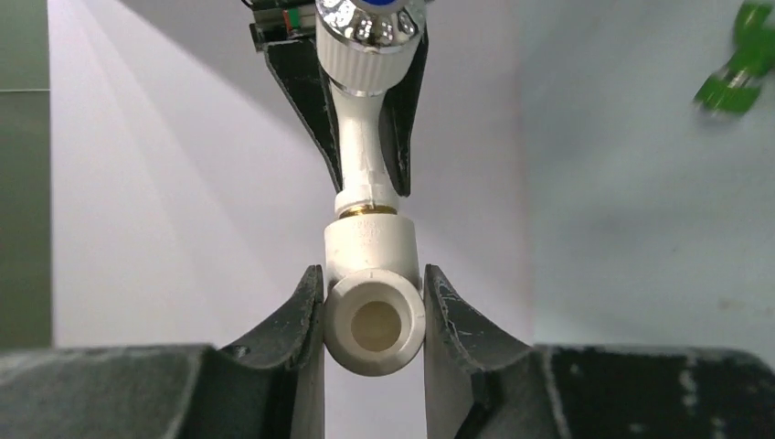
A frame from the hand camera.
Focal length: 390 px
Would you say the green faucet is left or right of the gripper?

right

Would a 50 cm advance of the TCP along its approach vector fall short of the green faucet? (Y/N)

N

How far is the white elbow fitting @ (375, 308) from my fingertips? Answer in cm. Roughly is fine. Leave out the unit.

2

